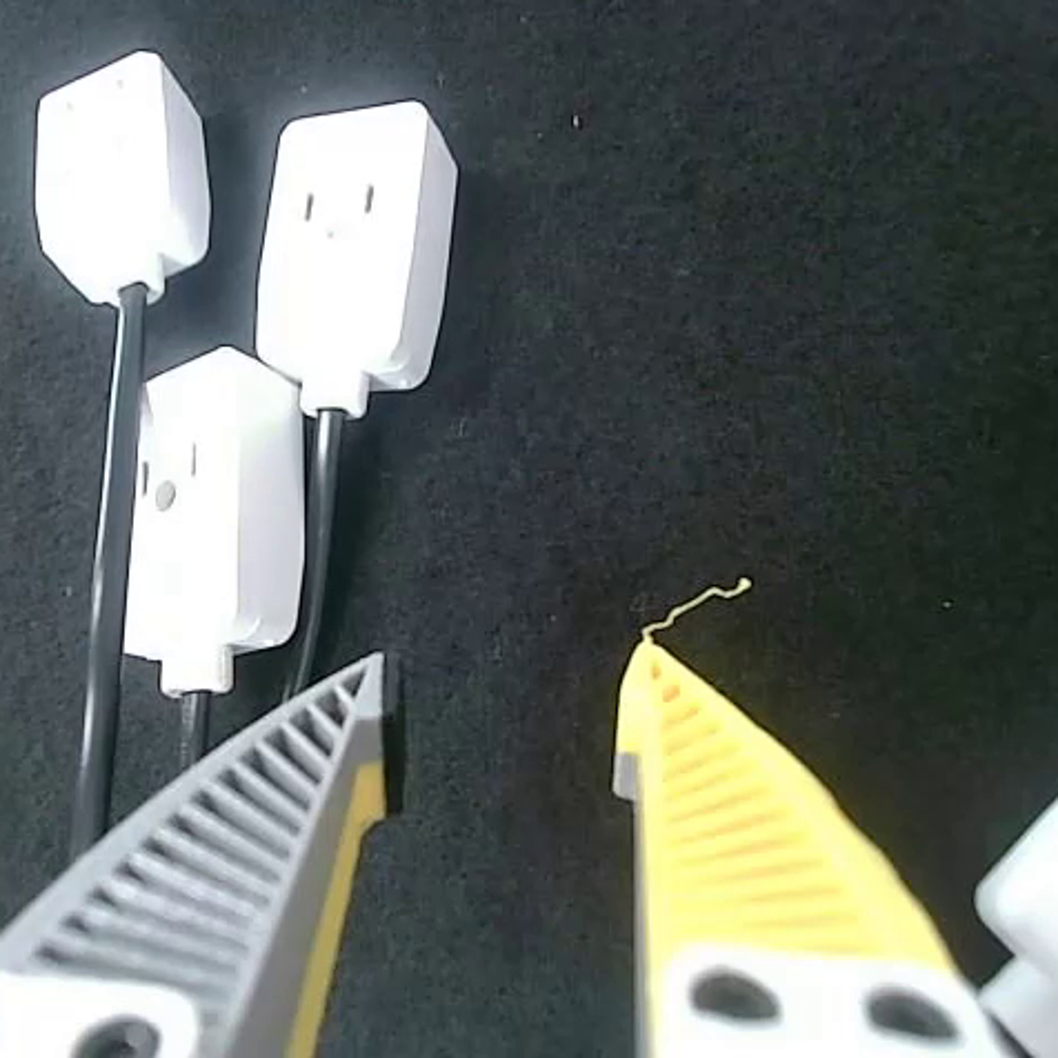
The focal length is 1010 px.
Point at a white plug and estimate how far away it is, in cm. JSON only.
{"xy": [365, 178], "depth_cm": 17.6}
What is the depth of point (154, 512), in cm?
16.5
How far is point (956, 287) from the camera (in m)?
0.158
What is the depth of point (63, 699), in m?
0.185
